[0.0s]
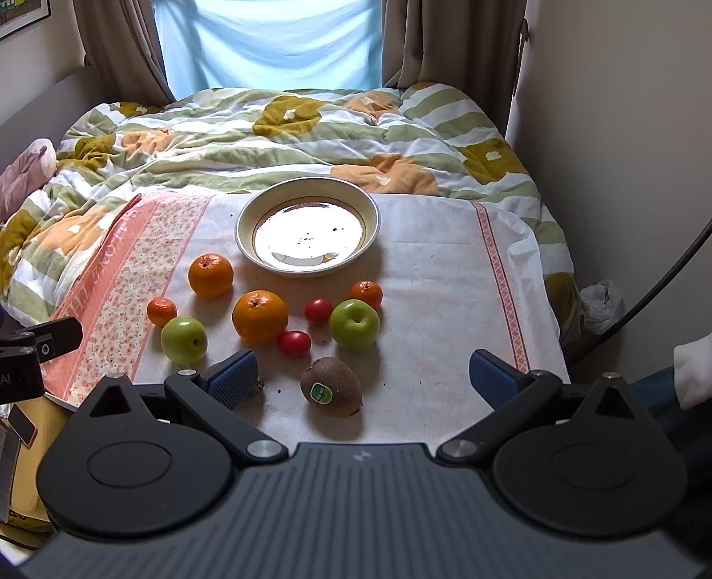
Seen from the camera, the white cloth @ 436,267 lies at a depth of 17.1 inches.
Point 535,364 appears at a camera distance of 13.2 inches.
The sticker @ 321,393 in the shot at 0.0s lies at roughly 11.3 inches from the camera.
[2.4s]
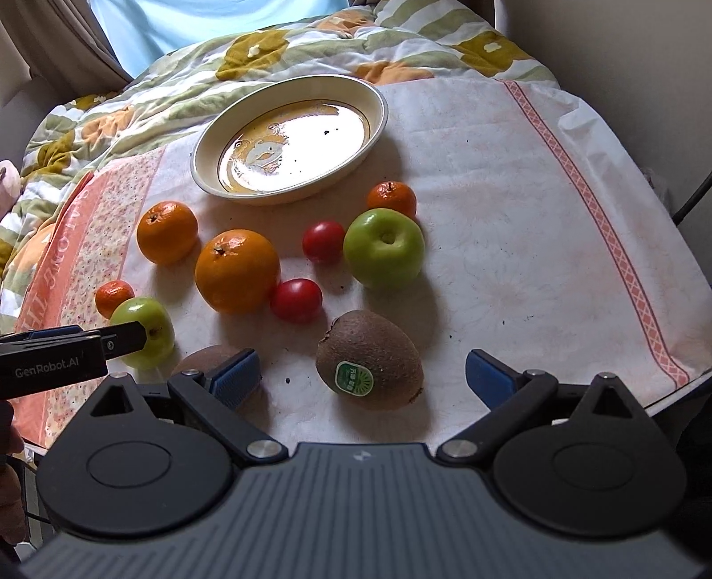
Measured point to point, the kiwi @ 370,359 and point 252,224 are 6.8 inches apart.
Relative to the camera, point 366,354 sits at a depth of 6.6 inches.
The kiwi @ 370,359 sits 6.5 inches from the camera.
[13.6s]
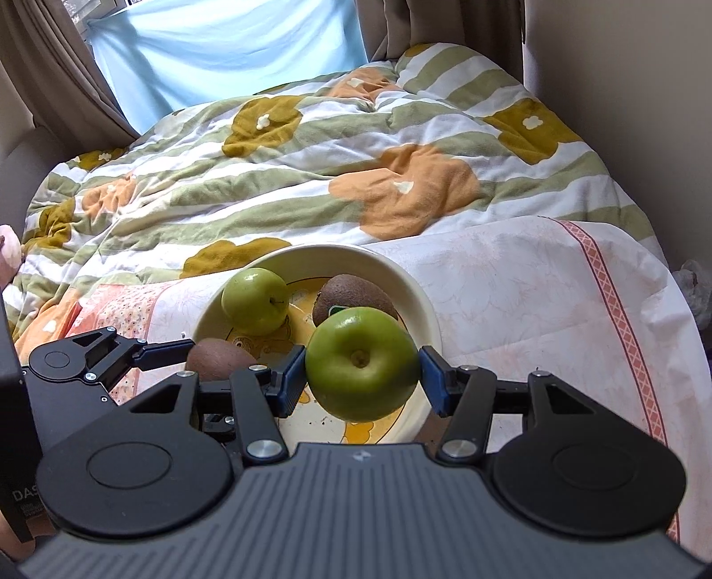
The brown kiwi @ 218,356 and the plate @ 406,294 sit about 5.6 inches from each other.
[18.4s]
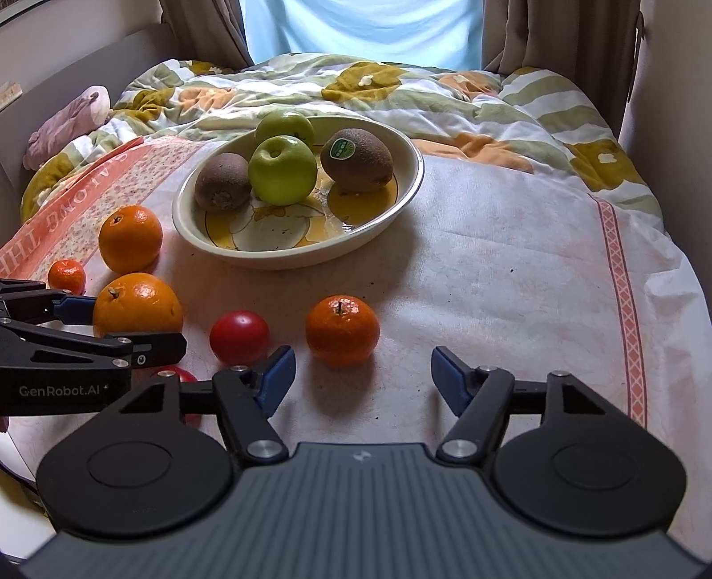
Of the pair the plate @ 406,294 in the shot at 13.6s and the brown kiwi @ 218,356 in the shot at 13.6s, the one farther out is the plate.
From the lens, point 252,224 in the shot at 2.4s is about 10.9 inches away.
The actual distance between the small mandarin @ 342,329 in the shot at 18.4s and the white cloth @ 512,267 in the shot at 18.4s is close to 5.0 inches.
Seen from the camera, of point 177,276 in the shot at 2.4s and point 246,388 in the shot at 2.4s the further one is point 177,276 in the shot at 2.4s.
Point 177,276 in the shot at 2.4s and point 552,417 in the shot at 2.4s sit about 11.3 inches from each other.
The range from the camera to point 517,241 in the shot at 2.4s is 9.1 inches.
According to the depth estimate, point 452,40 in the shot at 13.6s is 35.6 inches from the camera.
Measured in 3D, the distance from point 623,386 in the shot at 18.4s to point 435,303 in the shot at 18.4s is 5.2 inches.
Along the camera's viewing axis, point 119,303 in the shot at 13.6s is 13.5 inches out.
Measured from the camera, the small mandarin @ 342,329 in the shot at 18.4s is 6.1 inches away.
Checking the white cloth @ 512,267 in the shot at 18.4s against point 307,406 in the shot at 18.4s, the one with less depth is point 307,406 in the shot at 18.4s.
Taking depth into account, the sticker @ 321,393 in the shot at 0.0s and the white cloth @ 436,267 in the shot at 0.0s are 9.2 inches apart.
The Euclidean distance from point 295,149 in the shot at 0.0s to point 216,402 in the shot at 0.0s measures 38.3 inches.
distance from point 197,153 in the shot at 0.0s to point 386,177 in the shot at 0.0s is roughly 23.9 inches
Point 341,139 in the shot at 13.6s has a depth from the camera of 27.5 inches.
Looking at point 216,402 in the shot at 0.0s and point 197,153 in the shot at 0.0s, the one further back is point 197,153 in the shot at 0.0s.
